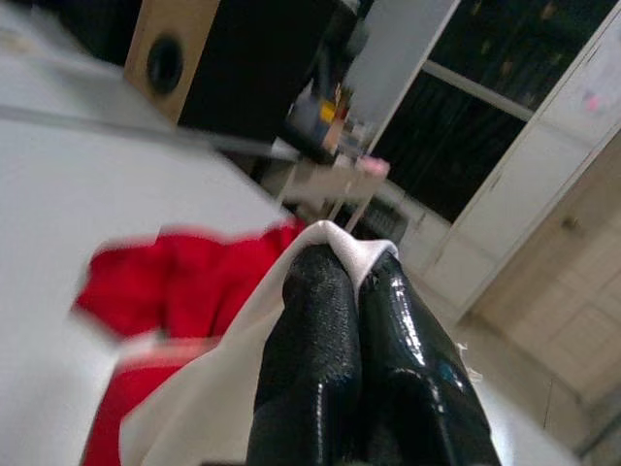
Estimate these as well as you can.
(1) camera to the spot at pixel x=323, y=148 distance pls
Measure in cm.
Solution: roughly 98.3 cm
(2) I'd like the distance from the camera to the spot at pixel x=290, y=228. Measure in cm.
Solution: roughly 47.1 cm
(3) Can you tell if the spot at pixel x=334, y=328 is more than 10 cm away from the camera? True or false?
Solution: false
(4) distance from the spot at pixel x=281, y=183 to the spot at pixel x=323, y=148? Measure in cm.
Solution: roughly 14.5 cm
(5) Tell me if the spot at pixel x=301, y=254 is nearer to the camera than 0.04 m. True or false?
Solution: false
